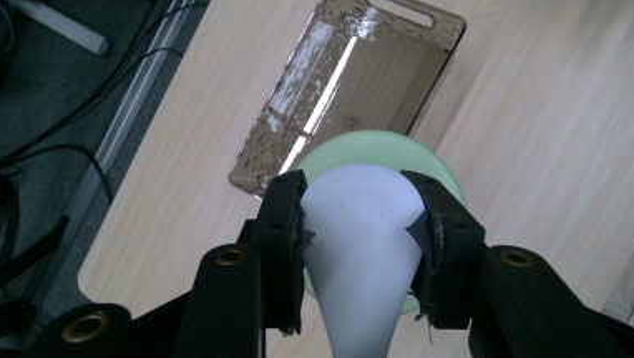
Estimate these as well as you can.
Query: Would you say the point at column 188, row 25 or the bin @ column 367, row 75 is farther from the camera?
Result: point at column 188, row 25
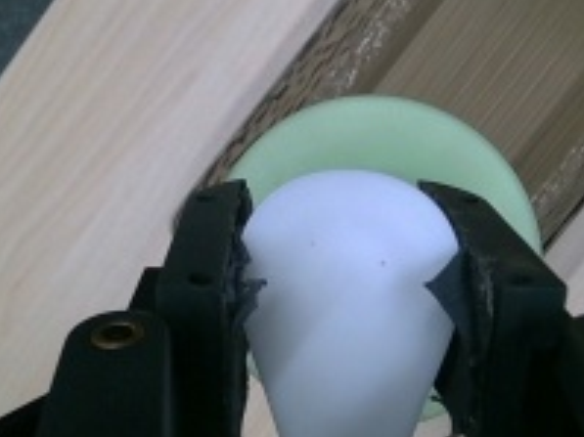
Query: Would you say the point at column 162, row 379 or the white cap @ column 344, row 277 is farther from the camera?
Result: white cap @ column 344, row 277
